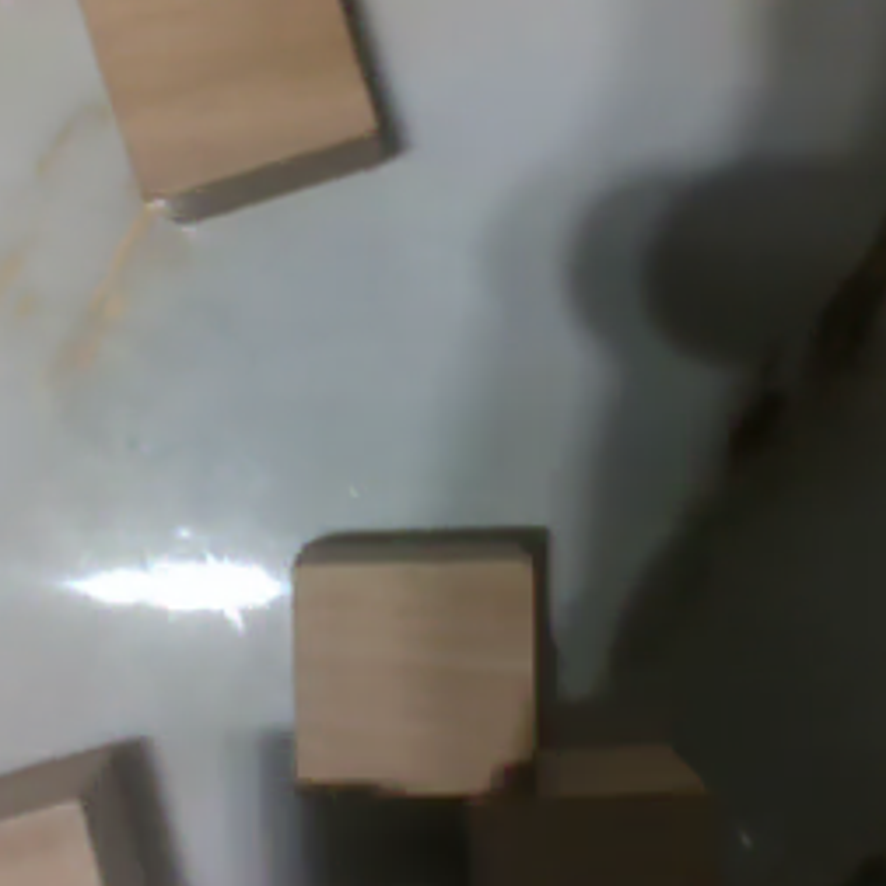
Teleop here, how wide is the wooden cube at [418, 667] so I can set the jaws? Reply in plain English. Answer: Close to 3.0cm.
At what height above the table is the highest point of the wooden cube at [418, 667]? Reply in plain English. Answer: Its top is 2.8cm up.
